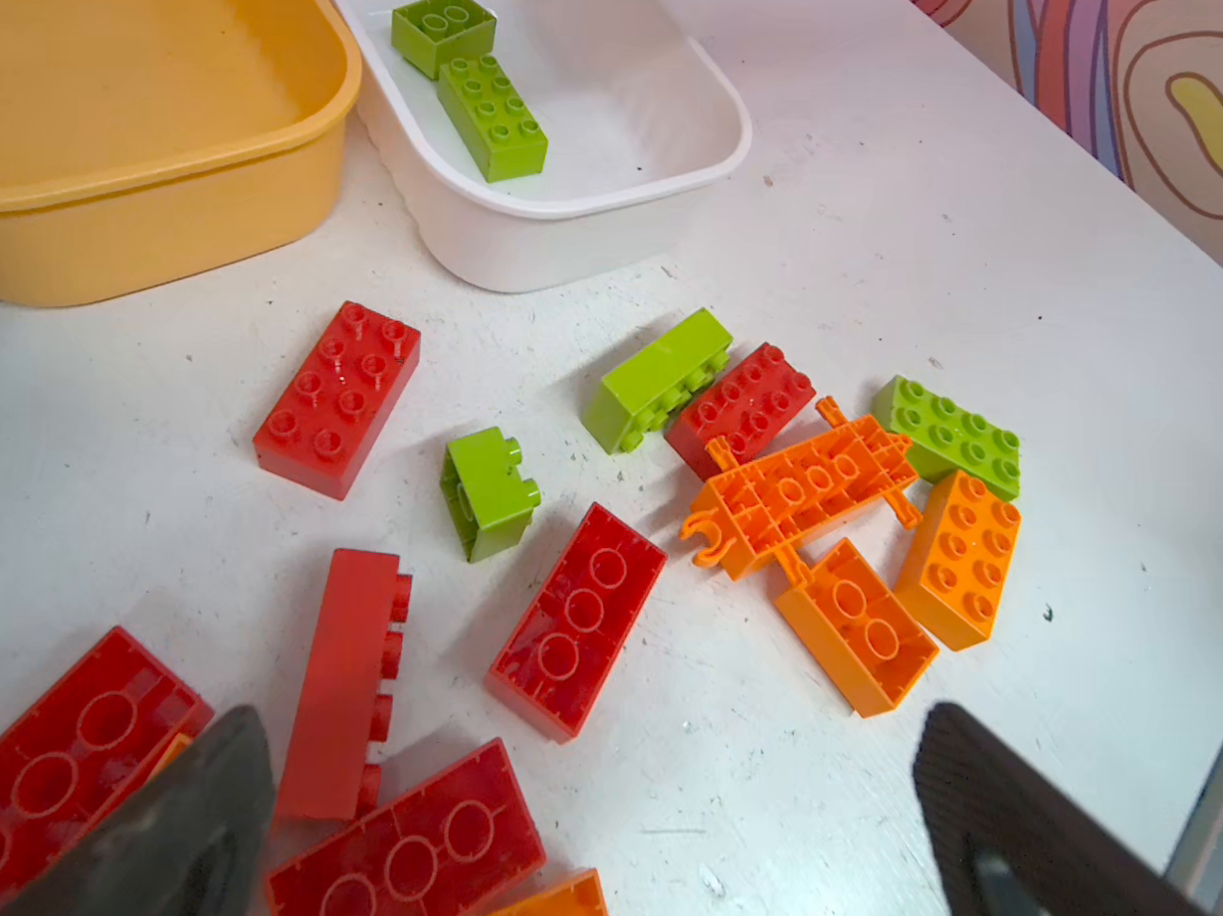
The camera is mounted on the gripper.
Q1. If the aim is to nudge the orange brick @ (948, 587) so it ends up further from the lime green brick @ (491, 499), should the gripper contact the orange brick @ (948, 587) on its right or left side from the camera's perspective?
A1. left

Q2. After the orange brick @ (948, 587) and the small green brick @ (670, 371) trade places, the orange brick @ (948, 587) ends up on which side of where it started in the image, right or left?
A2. left

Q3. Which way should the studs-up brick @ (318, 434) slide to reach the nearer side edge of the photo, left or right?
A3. left

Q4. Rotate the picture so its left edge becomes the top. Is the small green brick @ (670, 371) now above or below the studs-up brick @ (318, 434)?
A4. below

